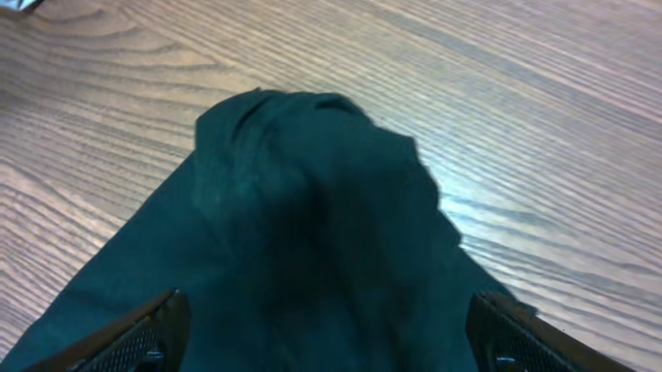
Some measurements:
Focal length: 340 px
For alignment with the dark fabric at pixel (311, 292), what lateral step should the arm take?
-> Left by 8mm
Along the approach direction, how far must the gripper still advance to reach the dark fabric?
(A) 33mm
(B) 53mm
-> B
